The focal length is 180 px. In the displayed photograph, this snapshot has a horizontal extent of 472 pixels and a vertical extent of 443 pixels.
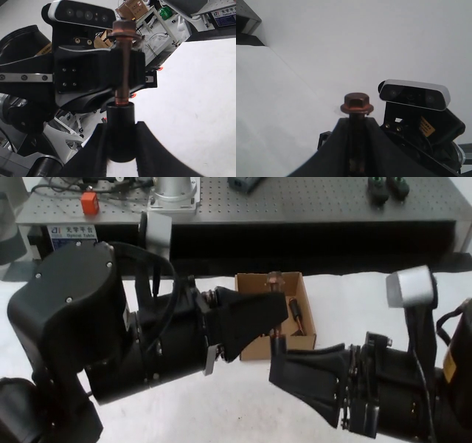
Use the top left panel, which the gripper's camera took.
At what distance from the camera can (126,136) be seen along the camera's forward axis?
103mm

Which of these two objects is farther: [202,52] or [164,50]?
[164,50]

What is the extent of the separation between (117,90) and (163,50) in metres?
2.274

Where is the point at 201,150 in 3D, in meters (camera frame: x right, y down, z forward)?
(0.155, 0.133, 0.347)

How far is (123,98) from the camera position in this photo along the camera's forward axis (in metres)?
0.105

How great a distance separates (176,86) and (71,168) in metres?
0.516

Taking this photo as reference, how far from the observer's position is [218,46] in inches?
21.96

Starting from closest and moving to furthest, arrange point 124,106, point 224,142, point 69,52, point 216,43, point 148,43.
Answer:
point 124,106, point 69,52, point 224,142, point 216,43, point 148,43

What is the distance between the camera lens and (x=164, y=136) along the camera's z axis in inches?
17.17

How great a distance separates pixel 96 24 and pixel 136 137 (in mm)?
132

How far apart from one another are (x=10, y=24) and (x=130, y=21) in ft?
11.390

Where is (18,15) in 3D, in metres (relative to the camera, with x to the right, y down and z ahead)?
(-1.633, -1.048, 2.963)

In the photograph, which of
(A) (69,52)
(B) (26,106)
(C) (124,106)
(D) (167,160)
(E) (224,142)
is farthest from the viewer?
(E) (224,142)

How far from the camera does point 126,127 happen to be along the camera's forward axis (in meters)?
0.102

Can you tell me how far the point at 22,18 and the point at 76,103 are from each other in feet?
11.089

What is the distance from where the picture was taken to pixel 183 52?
677mm

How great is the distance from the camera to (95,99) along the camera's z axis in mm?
157

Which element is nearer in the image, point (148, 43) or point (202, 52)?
point (202, 52)

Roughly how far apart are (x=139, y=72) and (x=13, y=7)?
350.2 cm

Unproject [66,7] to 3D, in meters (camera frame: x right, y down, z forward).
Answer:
(-0.050, -0.069, 0.172)

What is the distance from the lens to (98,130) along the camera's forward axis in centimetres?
10.2

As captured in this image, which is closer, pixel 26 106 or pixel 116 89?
pixel 116 89

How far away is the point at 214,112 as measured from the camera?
39.0 cm
